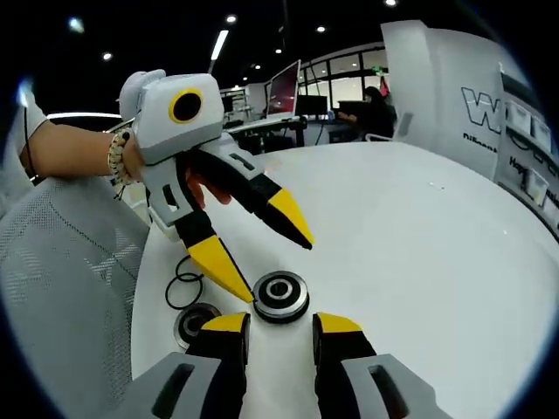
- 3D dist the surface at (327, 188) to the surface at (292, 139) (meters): 2.09
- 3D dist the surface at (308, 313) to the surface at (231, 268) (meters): 0.07
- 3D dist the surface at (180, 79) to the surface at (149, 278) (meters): 0.20
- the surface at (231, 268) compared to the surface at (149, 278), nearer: surface at (231, 268)
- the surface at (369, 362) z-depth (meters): 0.05
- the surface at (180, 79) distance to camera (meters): 0.08
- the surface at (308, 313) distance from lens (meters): 0.13
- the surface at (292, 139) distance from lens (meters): 2.16
